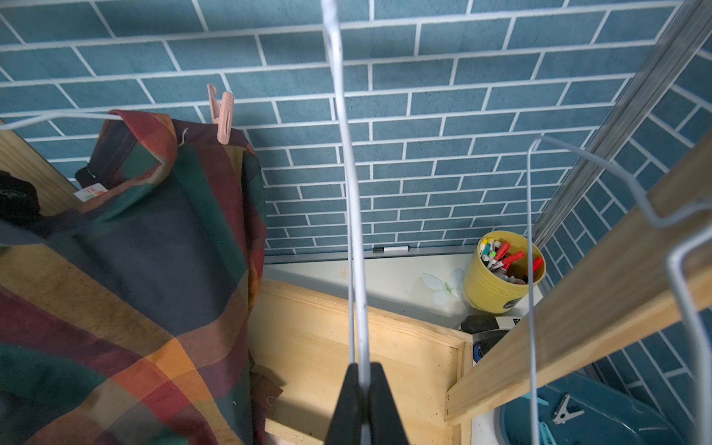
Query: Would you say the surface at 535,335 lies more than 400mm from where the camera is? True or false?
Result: false
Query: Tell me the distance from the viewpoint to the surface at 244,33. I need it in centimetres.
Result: about 33.3cm
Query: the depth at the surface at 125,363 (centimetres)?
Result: about 28.3cm
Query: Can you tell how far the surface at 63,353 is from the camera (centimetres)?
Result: about 23.4cm
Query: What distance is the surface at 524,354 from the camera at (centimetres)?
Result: about 20.7cm
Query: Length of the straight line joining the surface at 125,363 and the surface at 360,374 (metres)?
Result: about 0.345m
